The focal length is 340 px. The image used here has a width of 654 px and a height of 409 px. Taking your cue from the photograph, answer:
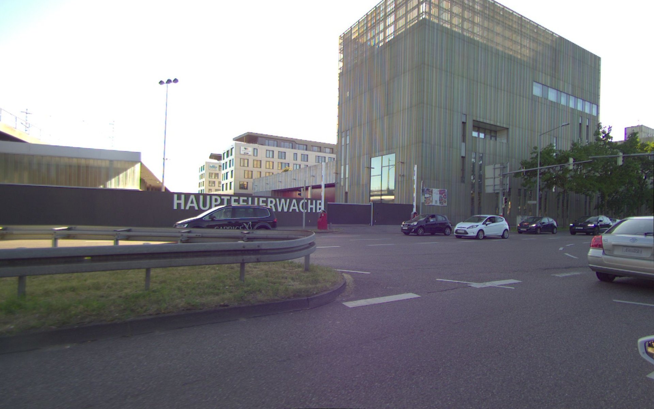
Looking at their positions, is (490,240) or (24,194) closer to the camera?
(490,240)

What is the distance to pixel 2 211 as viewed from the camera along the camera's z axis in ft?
31.3

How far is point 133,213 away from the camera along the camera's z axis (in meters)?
22.7

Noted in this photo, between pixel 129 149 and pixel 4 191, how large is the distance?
686 cm

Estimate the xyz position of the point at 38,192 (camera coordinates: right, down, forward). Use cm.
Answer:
(-1749, -84, 2018)

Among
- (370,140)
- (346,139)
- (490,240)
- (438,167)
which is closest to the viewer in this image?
(490,240)

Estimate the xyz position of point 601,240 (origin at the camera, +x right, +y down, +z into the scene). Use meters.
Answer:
(5.23, 0.62, 6.45)

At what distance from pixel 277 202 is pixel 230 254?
23.2 m

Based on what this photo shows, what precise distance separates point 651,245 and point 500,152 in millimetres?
41437

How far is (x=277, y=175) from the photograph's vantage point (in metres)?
72.2

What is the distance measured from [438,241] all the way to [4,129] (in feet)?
103

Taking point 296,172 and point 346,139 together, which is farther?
point 296,172

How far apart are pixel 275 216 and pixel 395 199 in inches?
983

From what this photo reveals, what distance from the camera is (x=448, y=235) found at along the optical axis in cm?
2027

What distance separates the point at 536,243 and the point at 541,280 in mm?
9448

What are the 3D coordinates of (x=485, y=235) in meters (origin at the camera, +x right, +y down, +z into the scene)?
(9.56, 1.67, 20.55)

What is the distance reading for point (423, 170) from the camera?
3641cm

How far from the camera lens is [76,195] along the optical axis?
21148 millimetres

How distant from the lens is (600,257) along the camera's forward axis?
6424 mm

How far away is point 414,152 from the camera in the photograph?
36597mm

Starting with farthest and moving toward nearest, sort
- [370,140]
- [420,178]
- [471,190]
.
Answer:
[370,140] → [471,190] → [420,178]

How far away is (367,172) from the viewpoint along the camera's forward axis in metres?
44.1

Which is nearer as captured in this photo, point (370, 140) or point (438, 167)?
point (438, 167)
